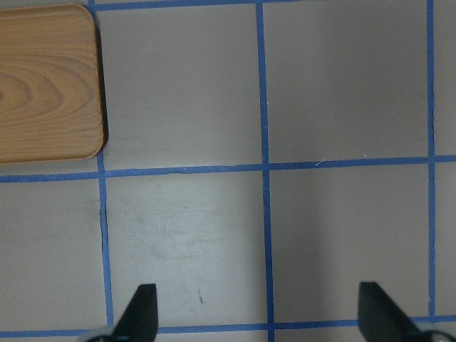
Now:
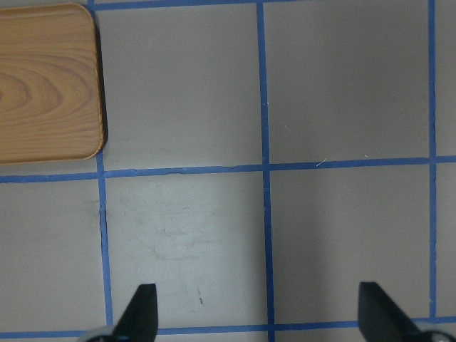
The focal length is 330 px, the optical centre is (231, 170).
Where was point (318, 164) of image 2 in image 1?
[317, 163]
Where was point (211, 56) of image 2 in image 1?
[210, 56]
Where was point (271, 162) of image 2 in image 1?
[270, 161]
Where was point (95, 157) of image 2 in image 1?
[95, 156]
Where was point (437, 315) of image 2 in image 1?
[436, 313]
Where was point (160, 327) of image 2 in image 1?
[160, 326]
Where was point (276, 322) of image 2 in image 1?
[275, 321]
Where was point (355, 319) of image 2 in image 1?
[355, 318]
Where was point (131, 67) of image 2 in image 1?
[131, 67]
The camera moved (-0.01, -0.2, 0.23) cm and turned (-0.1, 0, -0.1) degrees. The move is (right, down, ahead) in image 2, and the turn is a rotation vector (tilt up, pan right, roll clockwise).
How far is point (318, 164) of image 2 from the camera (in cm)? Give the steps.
In image 1: (317, 163)
Lens distortion: small
Without the rotation = (317, 163) rotated by (0.1, 0, 0.1) degrees = (317, 163)
Disparity in x = 317 − 318 = -1 px, too small to triangulate
Depth by eye ≈ 47.8 cm
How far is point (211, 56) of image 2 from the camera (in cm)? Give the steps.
In image 1: (210, 56)
Lens distortion: small
Without the rotation = (210, 56) rotated by (0.1, 0, 0.1) degrees = (210, 55)
Disparity in x = 210 − 211 = -1 px, too small to triangulate
Depth by eye ≈ 47.3 cm
